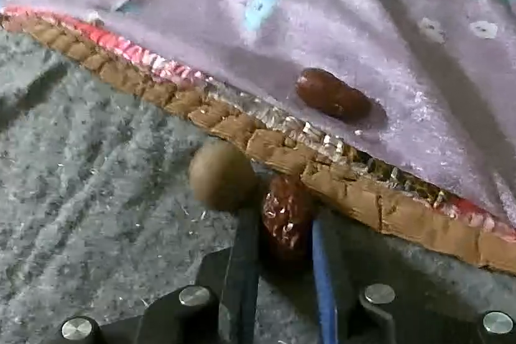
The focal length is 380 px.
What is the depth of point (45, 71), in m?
0.172
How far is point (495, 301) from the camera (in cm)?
10.0
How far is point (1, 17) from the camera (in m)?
0.214
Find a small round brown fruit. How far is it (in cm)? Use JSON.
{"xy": [223, 178], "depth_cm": 11.8}
